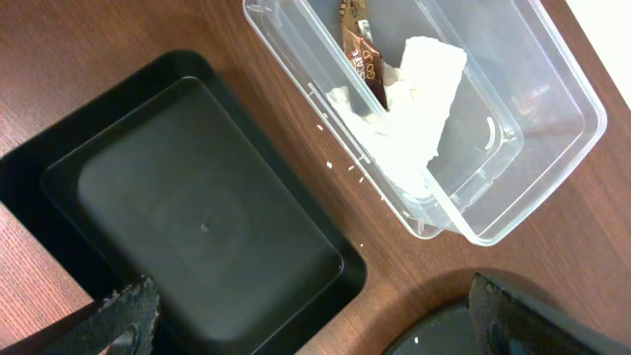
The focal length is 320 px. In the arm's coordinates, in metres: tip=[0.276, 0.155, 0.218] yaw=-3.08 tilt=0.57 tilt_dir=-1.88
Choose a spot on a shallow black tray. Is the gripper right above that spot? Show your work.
Shallow black tray: pixel (197, 217)
Going straight down, the gripper lands at: (261, 227)
Offset right in the image ≈ -0.061 m
Offset up in the image ≈ 0.010 m
Image right, in the arm's axes = (cos(yaw), sin(yaw)) = (cos(-3.08), sin(-3.08)) = (-0.998, -0.062)
Image up, in the arm's axes = (-sin(yaw), cos(yaw)) = (0.062, -0.998)
Move = offset right × image right + offset up × image up = -0.061 × (-0.998, -0.062) + 0.010 × (0.062, -0.998) = (0.061, -0.006) m
Goal = tip + move = (0.276, 0.155) + (0.061, -0.006) = (0.337, 0.149) m
Length of the move = √(0.061² + (-0.006)²) = 0.061 m
Lined up (within 0.02 m)? 0.061 ≥ 0.02, so no
